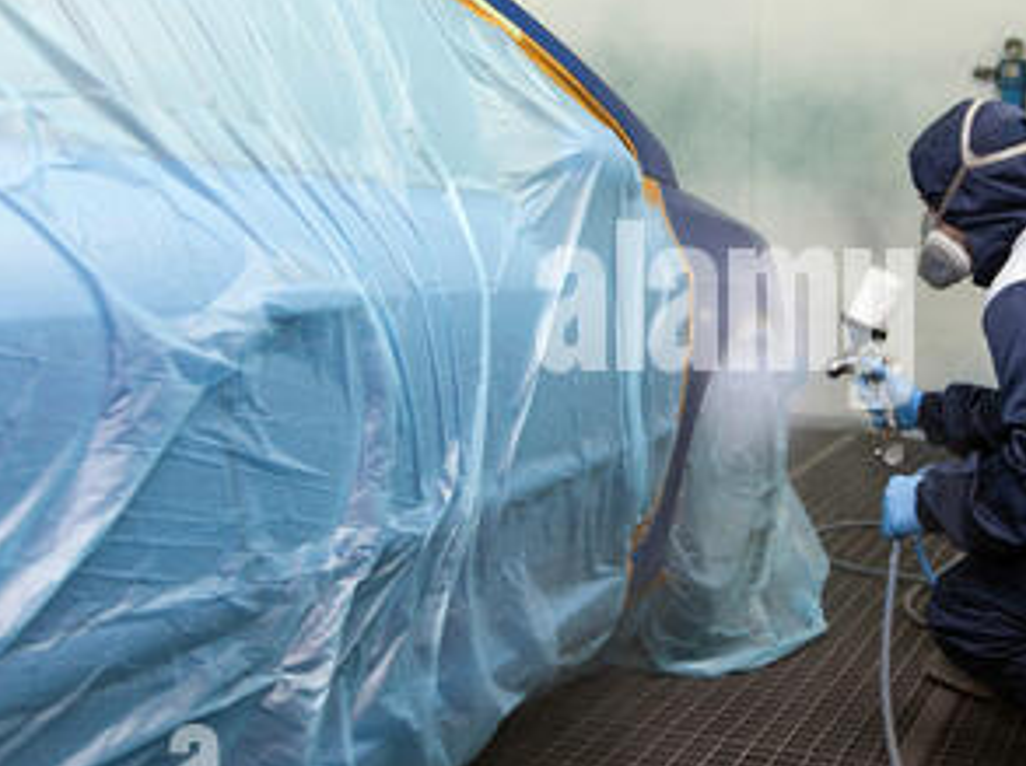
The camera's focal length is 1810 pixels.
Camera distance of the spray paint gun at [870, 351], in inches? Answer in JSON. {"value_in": 110.1}
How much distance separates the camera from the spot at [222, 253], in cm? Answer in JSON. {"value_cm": 189.4}
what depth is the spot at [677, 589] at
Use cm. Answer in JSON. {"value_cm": 295.0}
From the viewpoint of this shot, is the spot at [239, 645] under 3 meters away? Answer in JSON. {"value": true}
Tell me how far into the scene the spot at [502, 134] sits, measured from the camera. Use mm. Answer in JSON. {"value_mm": 2402}
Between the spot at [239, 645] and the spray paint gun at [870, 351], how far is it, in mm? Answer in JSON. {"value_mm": 1189}
